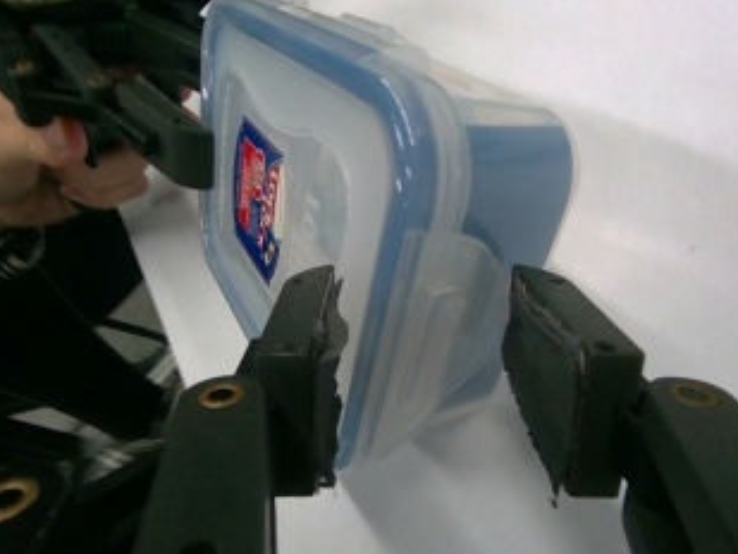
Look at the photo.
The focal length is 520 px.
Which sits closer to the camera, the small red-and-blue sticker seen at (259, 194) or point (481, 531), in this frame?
point (481, 531)

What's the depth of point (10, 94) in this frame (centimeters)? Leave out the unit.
18.1

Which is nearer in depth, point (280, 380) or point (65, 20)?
point (280, 380)

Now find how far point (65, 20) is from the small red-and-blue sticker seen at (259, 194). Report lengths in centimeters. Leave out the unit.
12.0

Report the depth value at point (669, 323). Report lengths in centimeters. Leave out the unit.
13.0

